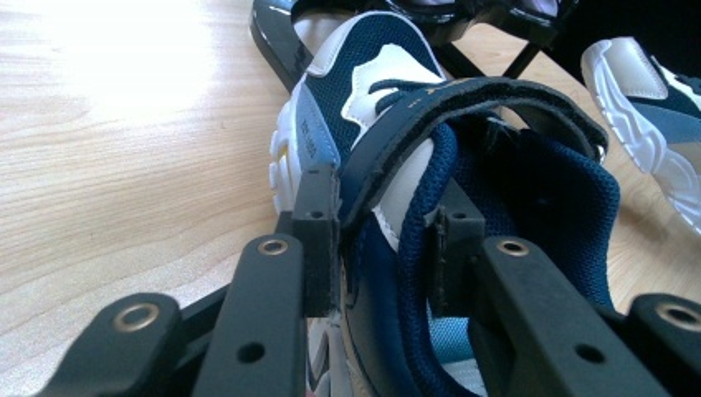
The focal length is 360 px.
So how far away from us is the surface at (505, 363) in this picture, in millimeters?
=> 66 mm.
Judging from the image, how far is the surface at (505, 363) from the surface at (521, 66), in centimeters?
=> 40.1 cm.
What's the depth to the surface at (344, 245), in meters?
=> 0.095 m.
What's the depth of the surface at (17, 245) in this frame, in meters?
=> 0.159 m.
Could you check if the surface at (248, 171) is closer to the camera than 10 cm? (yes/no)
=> No.
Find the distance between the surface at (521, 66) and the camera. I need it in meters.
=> 0.391 m.
